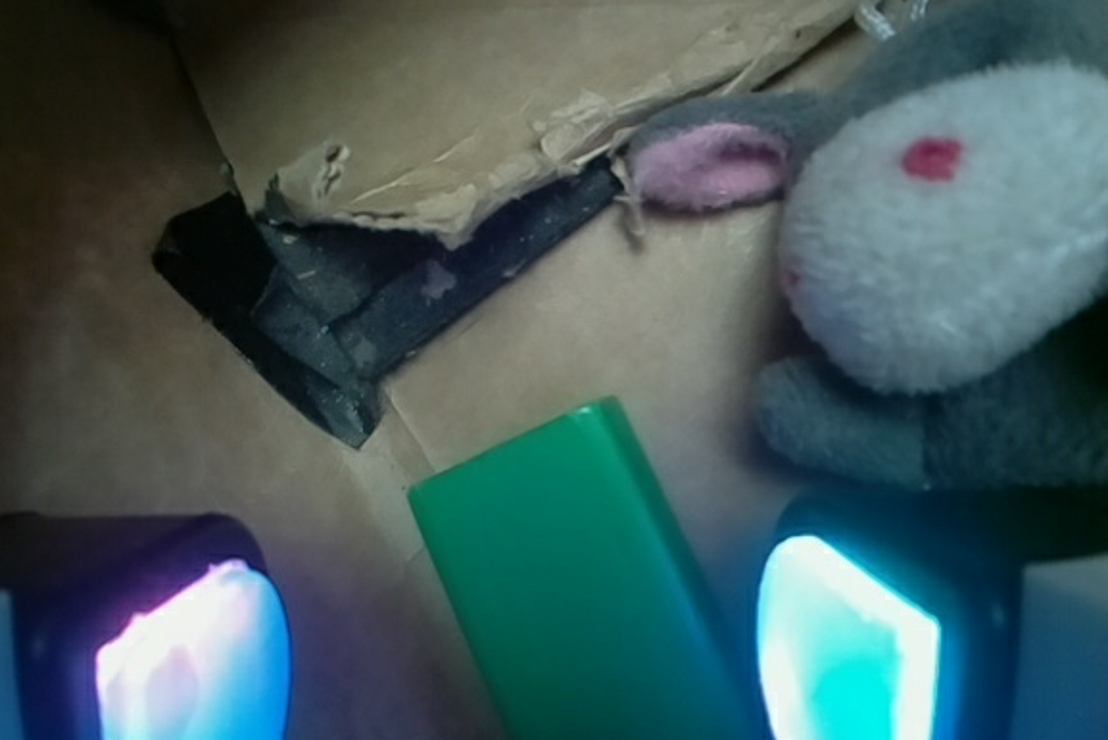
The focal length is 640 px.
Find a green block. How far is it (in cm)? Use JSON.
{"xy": [561, 554], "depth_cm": 7.7}
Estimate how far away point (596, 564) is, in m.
0.08
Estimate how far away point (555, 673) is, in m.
0.08
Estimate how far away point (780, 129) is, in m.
0.08
